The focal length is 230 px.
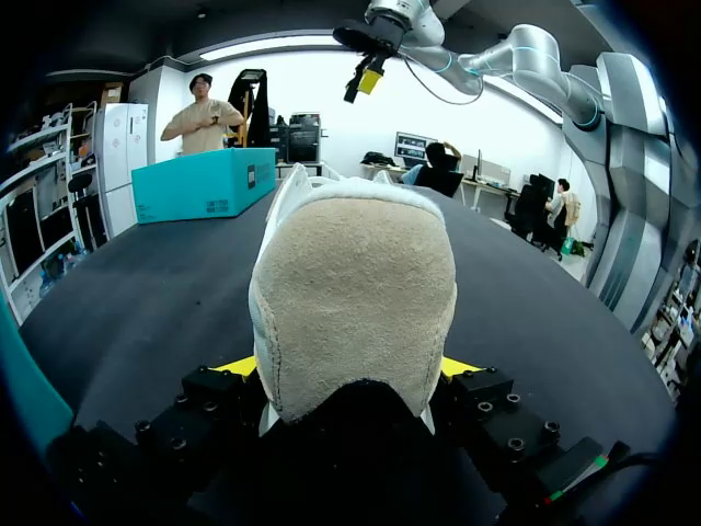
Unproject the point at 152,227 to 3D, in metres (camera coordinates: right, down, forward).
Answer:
(-0.428, -0.090, 0.366)

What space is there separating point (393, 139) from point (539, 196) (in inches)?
84.26

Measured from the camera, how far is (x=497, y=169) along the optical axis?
9.528 ft

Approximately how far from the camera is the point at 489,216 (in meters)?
3.104

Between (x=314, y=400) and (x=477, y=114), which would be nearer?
(x=314, y=400)

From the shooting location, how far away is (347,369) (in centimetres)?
6.6

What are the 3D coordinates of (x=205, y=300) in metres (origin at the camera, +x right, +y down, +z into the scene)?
(-0.135, 0.030, 0.187)

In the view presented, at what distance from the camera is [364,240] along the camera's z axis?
63 mm

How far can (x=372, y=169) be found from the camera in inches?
98.78

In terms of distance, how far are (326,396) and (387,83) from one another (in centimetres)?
346.5

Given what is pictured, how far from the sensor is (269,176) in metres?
0.636

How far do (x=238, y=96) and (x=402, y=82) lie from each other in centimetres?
213.7

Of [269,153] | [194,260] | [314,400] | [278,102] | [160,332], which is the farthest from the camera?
[278,102]

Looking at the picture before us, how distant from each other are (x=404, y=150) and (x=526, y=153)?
7.821 feet

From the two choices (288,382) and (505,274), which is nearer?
(288,382)

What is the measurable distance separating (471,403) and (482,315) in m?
0.162

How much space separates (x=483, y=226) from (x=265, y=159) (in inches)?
23.88

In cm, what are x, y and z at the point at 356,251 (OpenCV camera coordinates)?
(0.2, -0.5, 6.3)

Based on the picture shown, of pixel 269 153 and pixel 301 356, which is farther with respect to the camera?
pixel 269 153

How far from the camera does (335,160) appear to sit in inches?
111.64

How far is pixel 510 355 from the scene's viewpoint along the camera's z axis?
0.149 metres

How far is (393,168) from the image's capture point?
8.282 feet

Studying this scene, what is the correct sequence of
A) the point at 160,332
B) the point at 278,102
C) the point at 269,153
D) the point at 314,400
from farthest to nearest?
the point at 278,102
the point at 269,153
the point at 160,332
the point at 314,400
